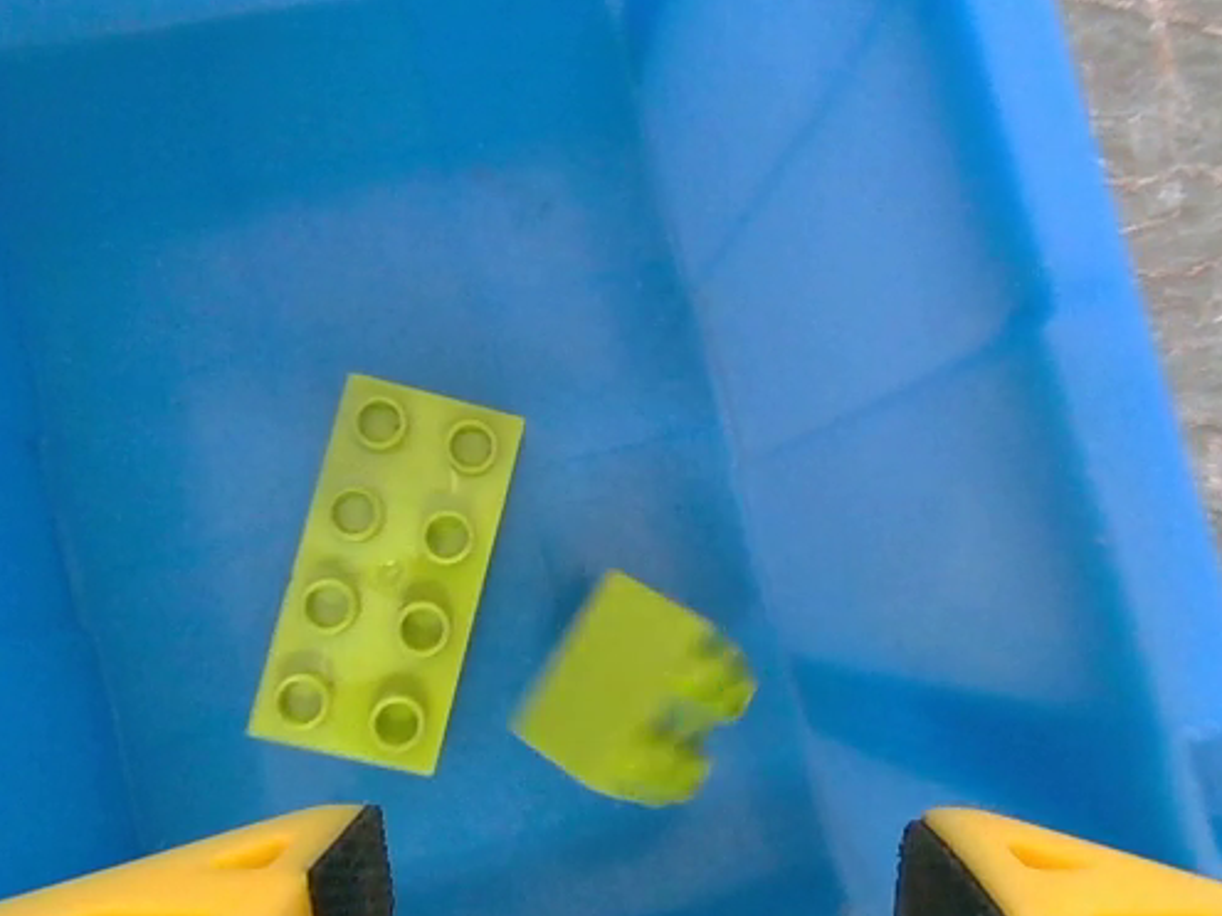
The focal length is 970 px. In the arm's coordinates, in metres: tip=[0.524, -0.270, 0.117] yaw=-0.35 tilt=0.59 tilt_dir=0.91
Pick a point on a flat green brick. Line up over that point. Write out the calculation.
Flat green brick: pixel (386, 569)
Where the gripper would land: (561, 744)
Offset right in the picture ≈ -0.029 m
Offset up in the picture ≈ 0.031 m
Picture right, in the arm's axes = (cos(yaw), sin(yaw)) = (cos(-0.35), sin(-0.35)) = (0.939, -0.343)
Picture up, in the arm's axes = (-sin(yaw), cos(yaw)) = (0.343, 0.939)
Move = offset right * picture right + offset up * picture up = -0.029 * (0.939, -0.343) + 0.031 * (0.343, 0.939) = (-0.017, 0.039) m
Target = tip + move = (0.524, -0.270) + (-0.017, 0.039) = (0.507, -0.231) m
Length of the move = sqrt((-0.017)^2 + 0.039^2) = 0.043 m
Lined up already (within 0.02 m)? 0.043 >= 0.02, so no
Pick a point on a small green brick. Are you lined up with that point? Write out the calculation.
Small green brick: pixel (633, 687)
Where the gripper would land: (561, 744)
Offset right in the picture ≈ 0.012 m
Offset up in the picture ≈ 0.011 m
Picture right, in the arm's axes = (cos(yaw), sin(yaw)) = (cos(-0.35), sin(-0.35)) = (0.939, -0.343)
Picture up, in the arm's axes = (-sin(yaw), cos(yaw)) = (0.343, 0.939)
Move = offset right * picture right + offset up * picture up = 0.012 * (0.939, -0.343) + 0.011 * (0.343, 0.939) = (0.015, 0.006) m
Target = tip + move = (0.524, -0.270) + (0.015, 0.006) = (0.539, -0.264) m
Length of the move = sqrt(0.015^2 + 0.006^2) = 0.016 m
Lined up (within 0.02 m)? 0.016 < 0.02, so yes
